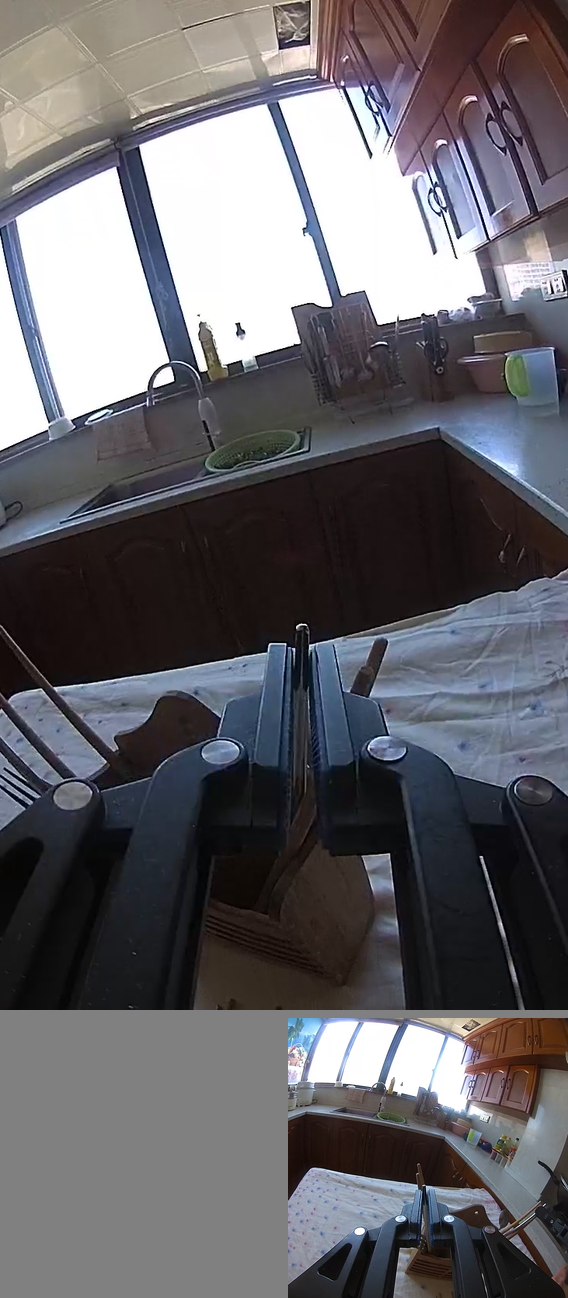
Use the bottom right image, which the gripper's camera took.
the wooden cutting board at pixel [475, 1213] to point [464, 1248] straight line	163 millimeters
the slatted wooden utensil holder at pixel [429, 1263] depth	162 millimeters
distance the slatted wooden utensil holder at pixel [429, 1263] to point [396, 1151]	1115 millimeters
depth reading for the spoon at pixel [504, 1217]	204 millimeters
